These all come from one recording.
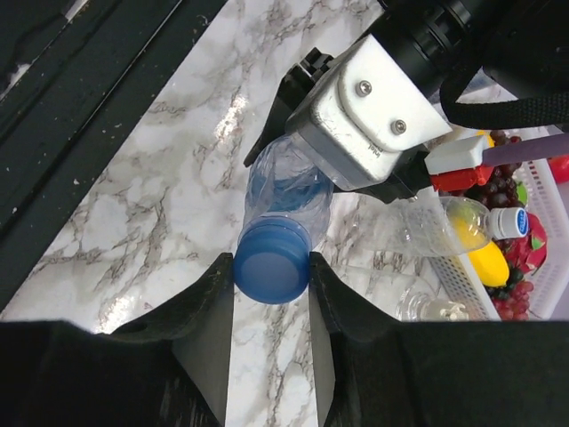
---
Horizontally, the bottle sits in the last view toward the right.
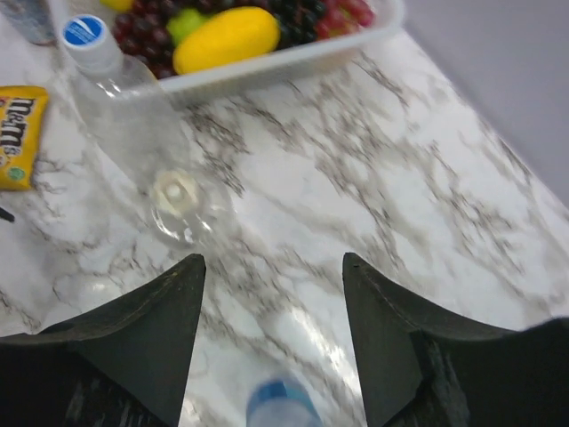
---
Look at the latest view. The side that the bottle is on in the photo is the left.
